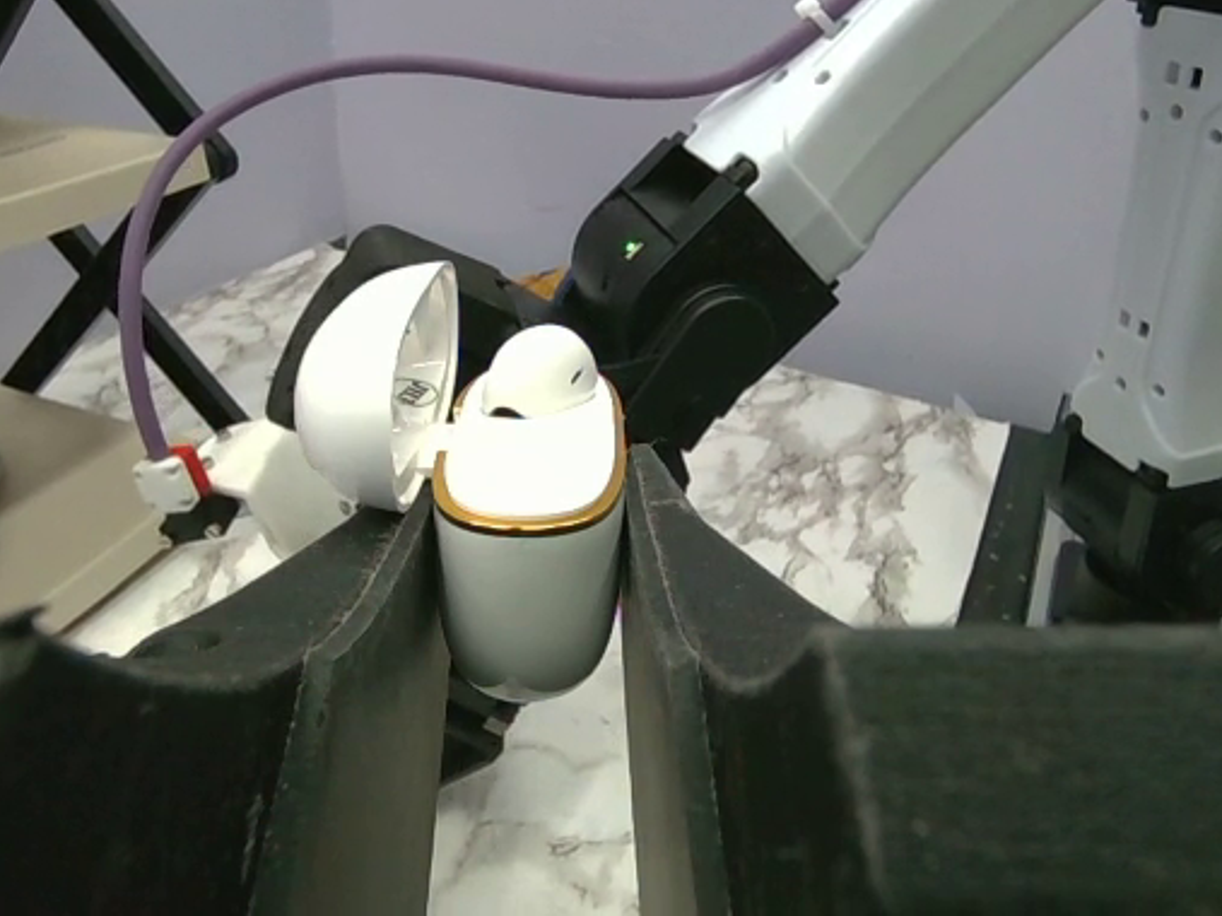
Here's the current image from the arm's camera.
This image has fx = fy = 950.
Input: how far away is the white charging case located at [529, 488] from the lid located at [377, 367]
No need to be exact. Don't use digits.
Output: two centimetres
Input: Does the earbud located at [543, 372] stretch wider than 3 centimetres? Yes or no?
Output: no
